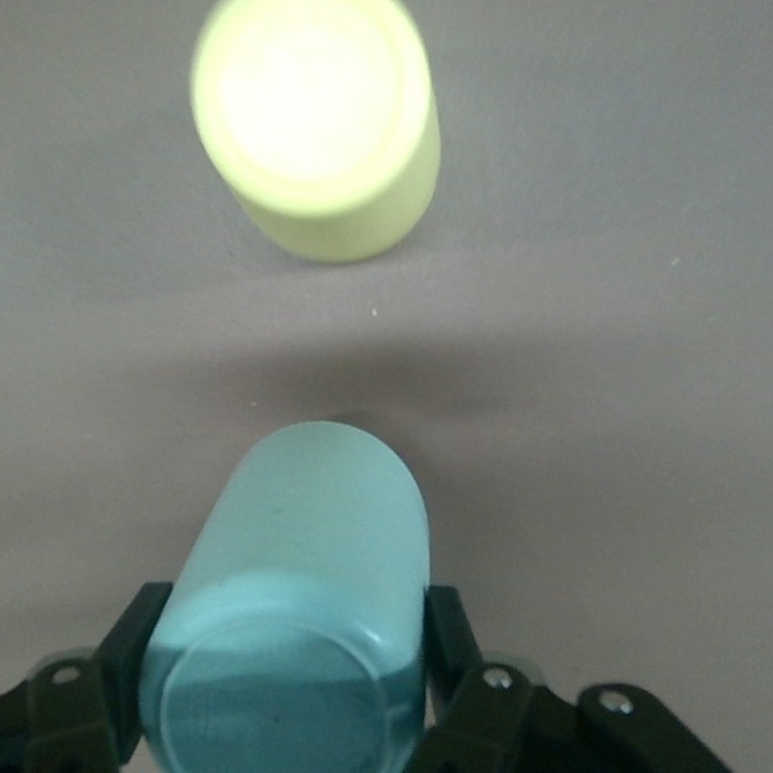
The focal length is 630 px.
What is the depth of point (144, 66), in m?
0.221
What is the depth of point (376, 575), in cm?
13.1
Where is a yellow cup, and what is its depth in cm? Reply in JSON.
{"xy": [311, 89], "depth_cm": 14.2}
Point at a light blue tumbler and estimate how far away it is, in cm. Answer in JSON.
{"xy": [282, 667], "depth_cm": 11.7}
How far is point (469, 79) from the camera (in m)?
0.216
